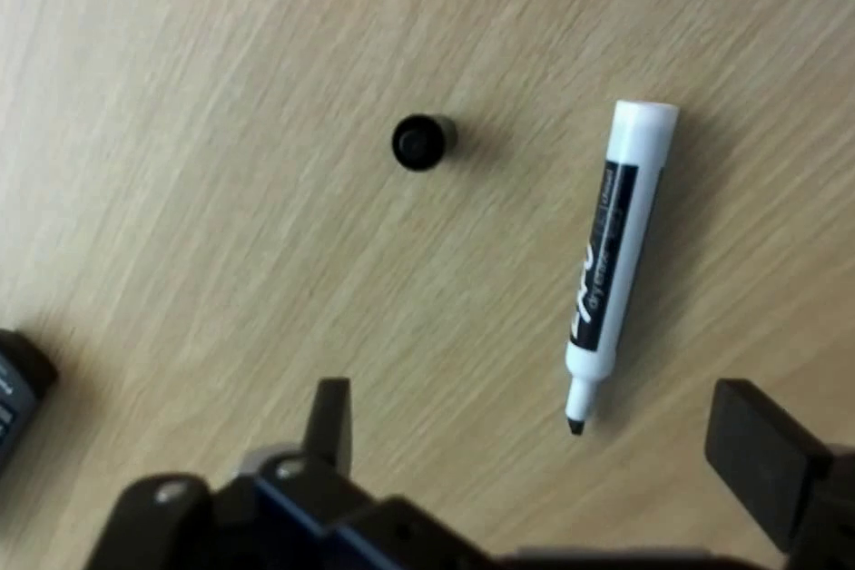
Edge to edge, the small black cap at (423,132) spans 2 cm.
The actual length of the white marker at (645,119) is close to 11 cm.
